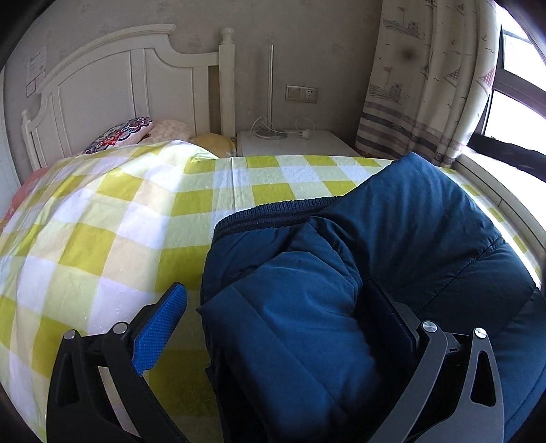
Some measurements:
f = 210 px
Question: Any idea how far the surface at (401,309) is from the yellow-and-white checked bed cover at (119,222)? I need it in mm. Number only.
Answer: 264

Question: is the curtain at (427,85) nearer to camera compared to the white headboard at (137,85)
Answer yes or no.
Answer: yes

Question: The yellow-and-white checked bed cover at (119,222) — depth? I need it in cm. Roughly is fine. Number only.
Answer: 19

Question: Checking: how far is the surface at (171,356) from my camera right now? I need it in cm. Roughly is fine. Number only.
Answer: 12

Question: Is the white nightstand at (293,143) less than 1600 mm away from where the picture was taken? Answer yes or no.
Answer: yes

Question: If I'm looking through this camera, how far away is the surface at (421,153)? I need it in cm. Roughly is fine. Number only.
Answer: 65

